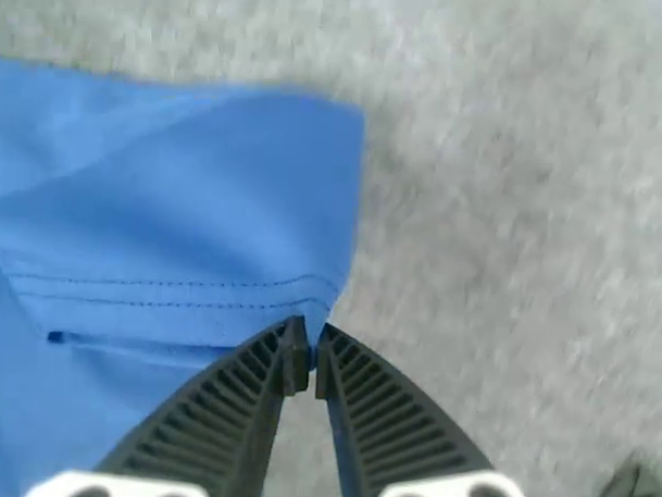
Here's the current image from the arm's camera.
Give the depth of the spot at pixel (x=315, y=481) relative to the camera.
Options: 46.9cm | 197.1cm | 96.1cm | 22.8cm
22.8cm
In this picture, how far from the camera is the spot at pixel (x=424, y=433)?
Options: 9.1cm | 14.3cm
9.1cm
Ranking the spot at pixel (x=464, y=408) and the spot at pixel (x=187, y=29) by distance from the camera, which comes out farther?
Options: the spot at pixel (x=187, y=29) | the spot at pixel (x=464, y=408)
the spot at pixel (x=464, y=408)
Tell me the distance between the spot at pixel (x=464, y=408) and the spot at pixel (x=248, y=36).
Options: 19.5cm | 13.7cm | 27.7cm
19.5cm
